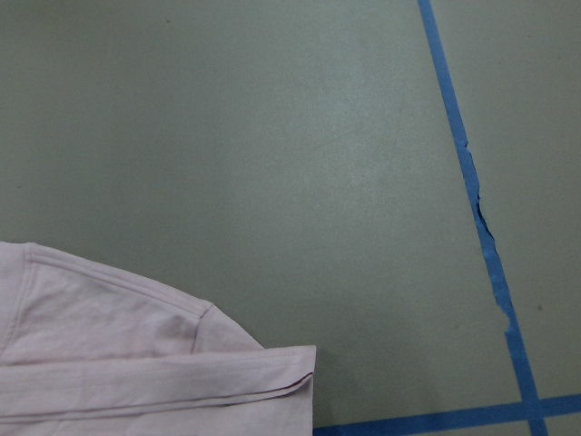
As far as I can tell, point <241, 273> is 281 millimetres from the camera.
Straight-line distance, point <14, 186> to point <550, 184>: 385 millimetres.
The z-distance from the camera to point <52, 139> is 319 millimetres.
Relative to the camera, point <467, 259> sits at a depth of 279 millimetres.
